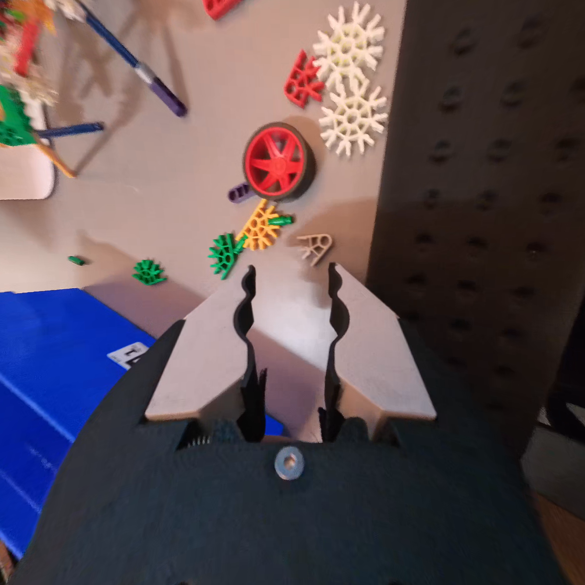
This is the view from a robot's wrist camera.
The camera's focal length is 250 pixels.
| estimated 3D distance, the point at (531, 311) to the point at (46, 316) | 338 mm |
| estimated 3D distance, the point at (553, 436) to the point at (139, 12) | 571 mm |
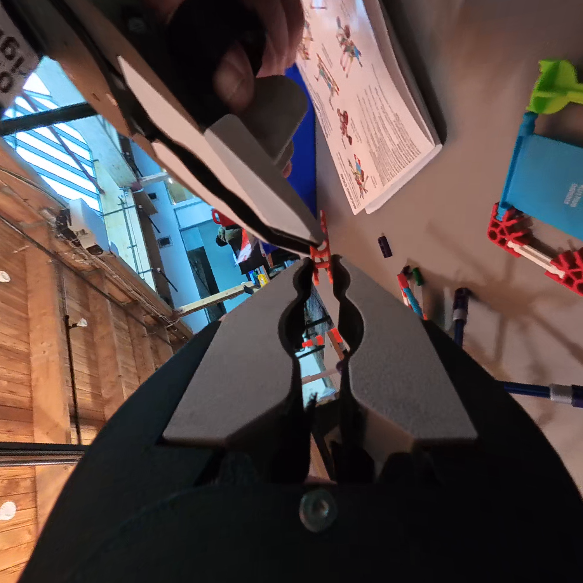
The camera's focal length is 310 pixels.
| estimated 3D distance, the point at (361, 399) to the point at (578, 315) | 156 mm |
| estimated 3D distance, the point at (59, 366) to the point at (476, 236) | 4449 mm |
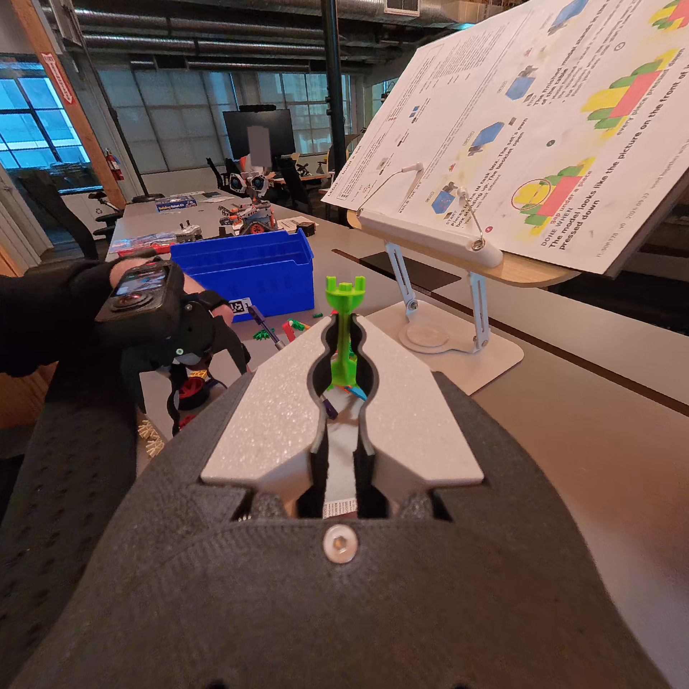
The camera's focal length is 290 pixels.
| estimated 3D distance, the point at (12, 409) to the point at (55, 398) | 497 mm |
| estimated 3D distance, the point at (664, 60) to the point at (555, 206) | 121 mm |
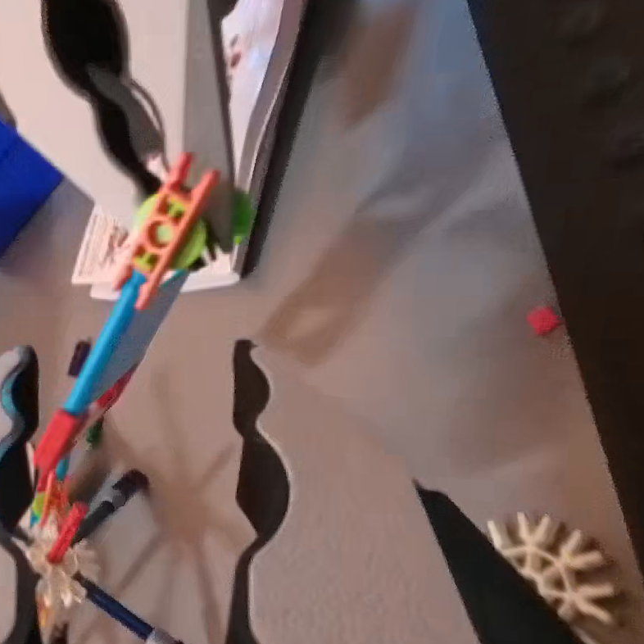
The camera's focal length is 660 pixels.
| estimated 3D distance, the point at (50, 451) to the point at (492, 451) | 128 mm |
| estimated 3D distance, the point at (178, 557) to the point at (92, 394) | 127 mm |
